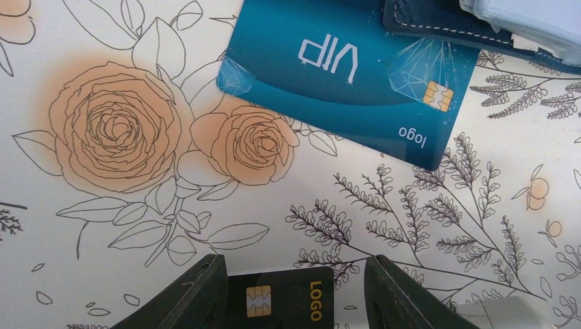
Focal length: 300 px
> If your gaze crosses the photo side to side and lands on the teal-blue credit card seen at <370, 83> earlier than the black credit card seen at <279, 299>, which edge is it heading toward, left or right?
(A) right (B) left
(B) left
> Sweeping across the picture rightward, which of the black credit card seen at <279, 299> or the teal-blue credit card seen at <370, 83> gets touched first?
(A) the black credit card (B) the teal-blue credit card
(A) the black credit card
